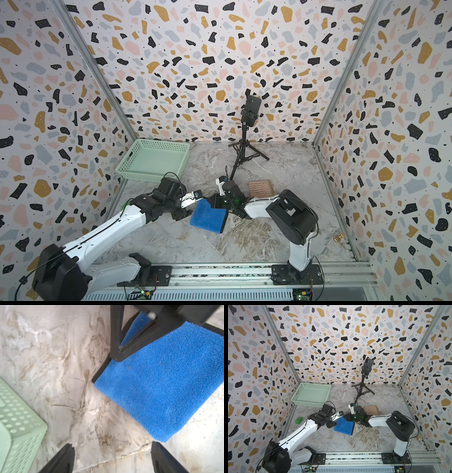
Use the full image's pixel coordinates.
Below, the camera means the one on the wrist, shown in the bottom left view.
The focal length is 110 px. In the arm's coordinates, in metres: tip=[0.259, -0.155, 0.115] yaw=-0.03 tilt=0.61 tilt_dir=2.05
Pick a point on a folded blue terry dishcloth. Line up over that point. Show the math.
Folded blue terry dishcloth: at (170, 379)
Where the gripper would land: (132, 419)
Error right in the image: about 0.058 m
Error up in the image: about 0.062 m
Image right, in the arm's axes = (cos(yaw), sin(yaw)) = (cos(-0.03), sin(-0.03)) = (1.000, -0.030)
Image up, in the arm's axes = (-sin(yaw), cos(yaw)) = (0.030, 1.000)
Move = error right * image right + error up * image up = 0.058 * (1.000, -0.030) + 0.062 * (0.030, 1.000) = (0.060, 0.060) m
New position = tip + move = (0.259, -0.155) + (0.060, 0.060) = (0.319, -0.095) m
Distance to move = sqrt(0.060^2 + 0.060^2) = 0.085 m
Lined up to begin with (within 0.02 m)? 0.085 >= 0.02, so no
